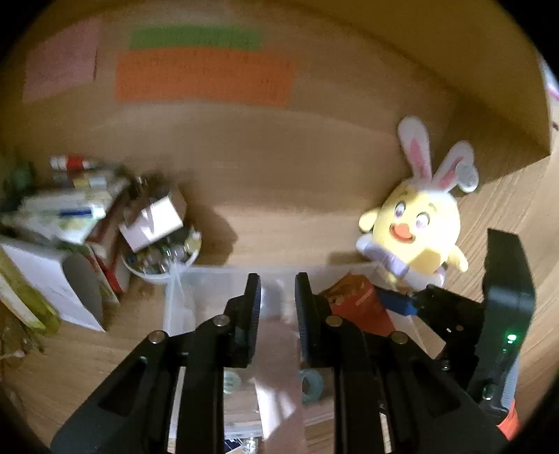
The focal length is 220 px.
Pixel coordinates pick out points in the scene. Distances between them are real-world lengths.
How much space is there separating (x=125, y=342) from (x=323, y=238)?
0.36 m

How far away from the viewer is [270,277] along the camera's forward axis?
225 millimetres

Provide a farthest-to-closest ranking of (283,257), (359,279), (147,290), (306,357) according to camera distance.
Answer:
(283,257) > (147,290) > (359,279) > (306,357)

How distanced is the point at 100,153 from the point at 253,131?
0.20m

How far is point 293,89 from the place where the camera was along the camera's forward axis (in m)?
0.21

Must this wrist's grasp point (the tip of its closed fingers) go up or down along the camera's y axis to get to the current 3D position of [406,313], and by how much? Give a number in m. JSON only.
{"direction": "down", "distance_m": 0.045}

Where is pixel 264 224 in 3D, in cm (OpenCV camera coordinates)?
(-2.3, -0.2, 34.1)

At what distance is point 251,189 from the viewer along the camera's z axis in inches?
11.54

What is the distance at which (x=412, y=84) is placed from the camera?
22.5 centimetres

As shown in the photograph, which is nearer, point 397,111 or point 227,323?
point 227,323

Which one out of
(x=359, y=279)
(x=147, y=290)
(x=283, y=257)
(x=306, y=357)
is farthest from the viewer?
(x=283, y=257)

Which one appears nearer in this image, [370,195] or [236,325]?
[236,325]

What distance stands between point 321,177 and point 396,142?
0.14m

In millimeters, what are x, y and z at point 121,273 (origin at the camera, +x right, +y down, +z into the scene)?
(-191, 58, 203)

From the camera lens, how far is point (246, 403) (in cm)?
16.4

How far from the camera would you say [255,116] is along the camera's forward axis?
22.7cm

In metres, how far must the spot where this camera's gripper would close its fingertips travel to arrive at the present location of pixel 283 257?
0.22

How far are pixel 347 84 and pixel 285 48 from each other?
0.09 metres

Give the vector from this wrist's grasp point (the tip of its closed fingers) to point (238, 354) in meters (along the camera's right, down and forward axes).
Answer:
(-0.015, 0.013, -0.062)

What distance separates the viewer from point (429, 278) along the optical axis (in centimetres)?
25.7

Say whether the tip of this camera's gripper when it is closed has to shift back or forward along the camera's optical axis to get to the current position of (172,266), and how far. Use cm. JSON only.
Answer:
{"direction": "forward", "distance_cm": 5.9}

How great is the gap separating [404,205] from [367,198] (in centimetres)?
8.2

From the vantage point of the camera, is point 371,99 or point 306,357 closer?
point 306,357

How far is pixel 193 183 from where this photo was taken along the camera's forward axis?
0.26m

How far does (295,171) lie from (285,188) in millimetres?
29

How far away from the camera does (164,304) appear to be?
0.760 ft

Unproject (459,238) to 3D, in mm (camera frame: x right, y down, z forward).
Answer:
(327, 23, 287)
